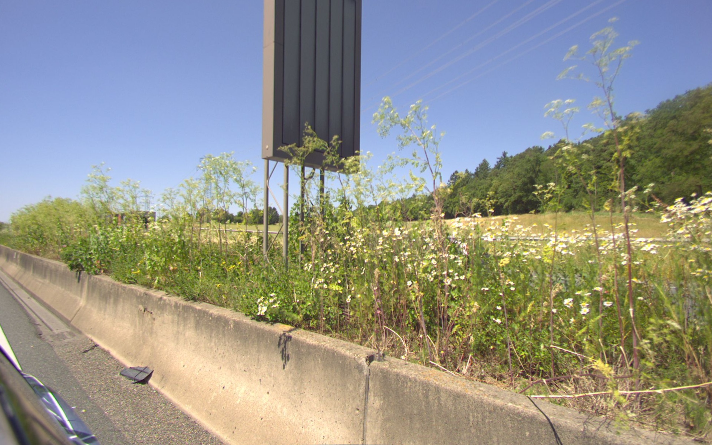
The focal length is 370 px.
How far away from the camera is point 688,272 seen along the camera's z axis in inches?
70.2

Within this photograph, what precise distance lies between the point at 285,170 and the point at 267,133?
44cm

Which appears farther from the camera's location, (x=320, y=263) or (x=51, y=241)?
(x=51, y=241)

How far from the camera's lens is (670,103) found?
135 centimetres

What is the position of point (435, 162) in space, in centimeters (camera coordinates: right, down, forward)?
(63, -42, 274)

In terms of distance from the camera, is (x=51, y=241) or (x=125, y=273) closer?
(x=125, y=273)

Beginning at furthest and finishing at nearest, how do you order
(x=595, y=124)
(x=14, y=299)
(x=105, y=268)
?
1. (x=14, y=299)
2. (x=105, y=268)
3. (x=595, y=124)

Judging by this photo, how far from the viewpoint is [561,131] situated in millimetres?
1795

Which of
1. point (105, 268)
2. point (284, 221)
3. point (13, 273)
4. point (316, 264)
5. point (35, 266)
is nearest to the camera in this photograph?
point (284, 221)

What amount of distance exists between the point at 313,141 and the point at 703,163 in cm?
6007

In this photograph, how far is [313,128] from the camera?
11.6ft

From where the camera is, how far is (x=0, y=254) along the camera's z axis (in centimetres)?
1651

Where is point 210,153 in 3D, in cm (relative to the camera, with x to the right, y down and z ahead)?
(-181, -85, 477)

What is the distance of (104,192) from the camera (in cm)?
627

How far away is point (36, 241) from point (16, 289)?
1727 millimetres

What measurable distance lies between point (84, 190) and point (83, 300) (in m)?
1.79

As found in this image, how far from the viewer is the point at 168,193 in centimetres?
450

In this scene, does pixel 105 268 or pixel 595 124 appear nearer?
pixel 595 124

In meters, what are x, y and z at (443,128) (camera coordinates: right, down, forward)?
(0.67, -0.64, 2.65)

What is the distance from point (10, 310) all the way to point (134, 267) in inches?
174

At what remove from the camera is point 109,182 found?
639 cm

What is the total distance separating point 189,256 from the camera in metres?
4.16

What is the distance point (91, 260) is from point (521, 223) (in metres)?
6.44
